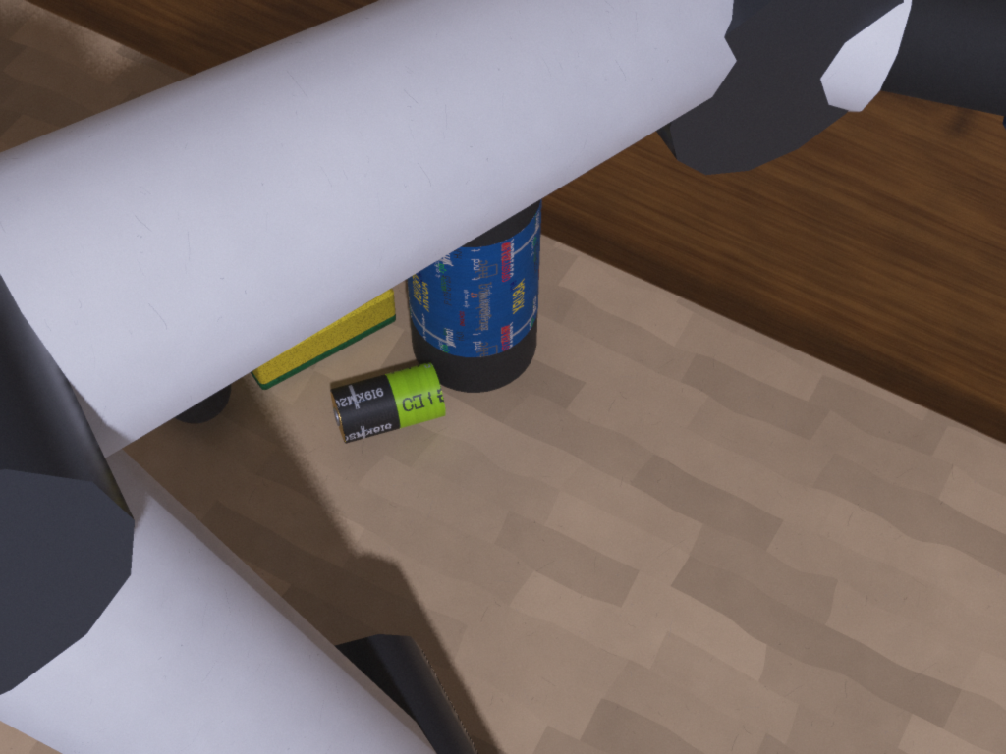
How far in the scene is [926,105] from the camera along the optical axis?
135.2 centimetres

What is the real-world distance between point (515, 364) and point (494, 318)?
0.062m

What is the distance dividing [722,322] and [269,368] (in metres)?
0.276

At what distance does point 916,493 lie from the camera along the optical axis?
1088mm

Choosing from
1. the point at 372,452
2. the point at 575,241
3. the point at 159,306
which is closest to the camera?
the point at 159,306

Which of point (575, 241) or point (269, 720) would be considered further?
point (575, 241)

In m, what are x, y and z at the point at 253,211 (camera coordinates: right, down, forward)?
(-0.066, -0.044, 0.495)

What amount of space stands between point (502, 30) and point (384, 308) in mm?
543

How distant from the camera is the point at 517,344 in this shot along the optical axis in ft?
3.590

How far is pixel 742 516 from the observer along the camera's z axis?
42.51 inches

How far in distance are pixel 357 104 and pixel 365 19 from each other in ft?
0.172

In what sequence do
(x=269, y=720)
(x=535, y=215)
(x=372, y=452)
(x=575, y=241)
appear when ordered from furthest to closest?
(x=575, y=241), (x=372, y=452), (x=535, y=215), (x=269, y=720)

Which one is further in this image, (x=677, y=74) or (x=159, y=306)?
(x=677, y=74)

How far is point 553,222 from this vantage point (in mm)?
1717

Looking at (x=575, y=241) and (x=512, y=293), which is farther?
(x=575, y=241)

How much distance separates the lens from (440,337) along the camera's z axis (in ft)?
3.538

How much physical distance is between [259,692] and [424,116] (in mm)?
192

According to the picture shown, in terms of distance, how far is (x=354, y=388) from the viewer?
1.087 m

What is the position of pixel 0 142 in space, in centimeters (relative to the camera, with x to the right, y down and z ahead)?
(-32.6, -15.2, 121.9)

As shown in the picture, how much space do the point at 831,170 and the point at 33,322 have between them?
1098 millimetres

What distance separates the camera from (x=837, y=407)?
1.118 m

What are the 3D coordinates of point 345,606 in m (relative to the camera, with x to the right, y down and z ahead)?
(-0.088, 0.128, 1.050)

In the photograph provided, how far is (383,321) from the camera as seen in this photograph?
1.141 metres
